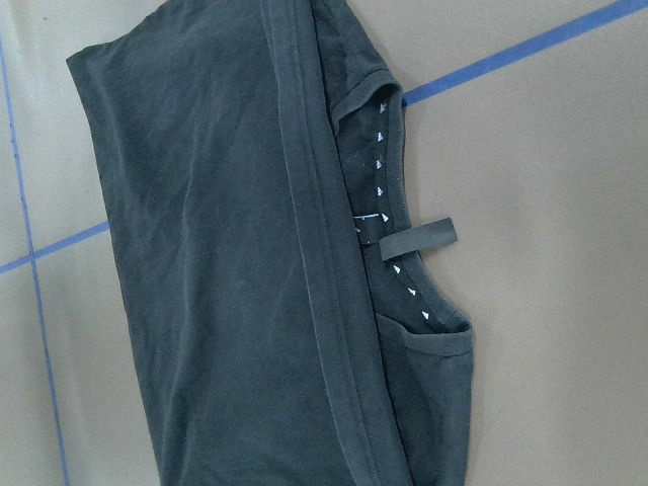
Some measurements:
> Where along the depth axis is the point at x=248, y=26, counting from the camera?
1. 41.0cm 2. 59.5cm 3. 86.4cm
1
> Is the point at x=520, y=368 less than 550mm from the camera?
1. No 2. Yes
2
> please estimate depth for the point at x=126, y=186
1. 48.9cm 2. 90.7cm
1
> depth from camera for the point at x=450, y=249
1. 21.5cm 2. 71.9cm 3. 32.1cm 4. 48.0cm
3
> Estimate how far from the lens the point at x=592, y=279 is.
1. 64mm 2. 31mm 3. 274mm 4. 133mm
3
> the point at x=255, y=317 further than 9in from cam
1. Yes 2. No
1
